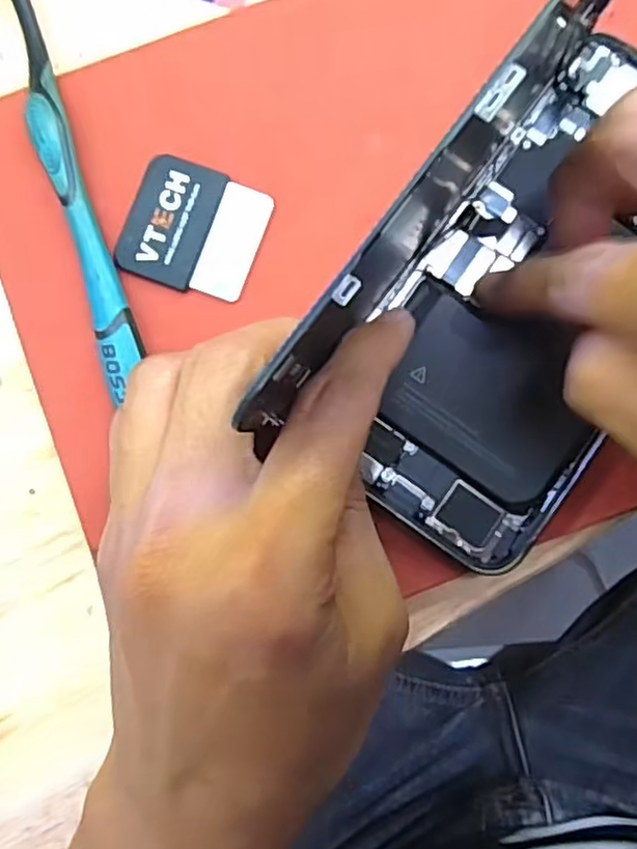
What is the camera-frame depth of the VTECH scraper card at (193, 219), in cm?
22.0
